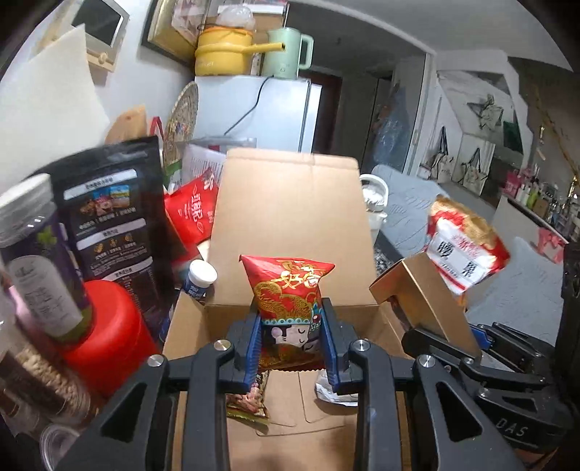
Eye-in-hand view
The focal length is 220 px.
Which object lies further away from the lens, the spot at pixel (426, 211) or the spot at pixel (454, 210)? -> That would be the spot at pixel (426, 211).
What is the direct line distance between the spot at pixel (426, 211) and the cardboard box seen at (290, 217)? -> Best guess: 53.8cm.
What is the distance between the camera and the cardboard box seen at (290, 217)? -> Maybe 30.8cm.
